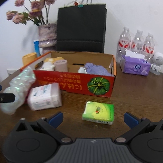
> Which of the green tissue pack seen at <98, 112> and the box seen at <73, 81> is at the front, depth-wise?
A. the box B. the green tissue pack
B
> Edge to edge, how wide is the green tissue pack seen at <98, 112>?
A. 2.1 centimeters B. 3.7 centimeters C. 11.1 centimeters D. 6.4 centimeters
D
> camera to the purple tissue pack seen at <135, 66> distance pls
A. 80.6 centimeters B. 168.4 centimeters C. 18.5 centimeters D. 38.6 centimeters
D
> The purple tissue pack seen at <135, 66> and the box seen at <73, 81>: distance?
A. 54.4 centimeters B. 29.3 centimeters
B
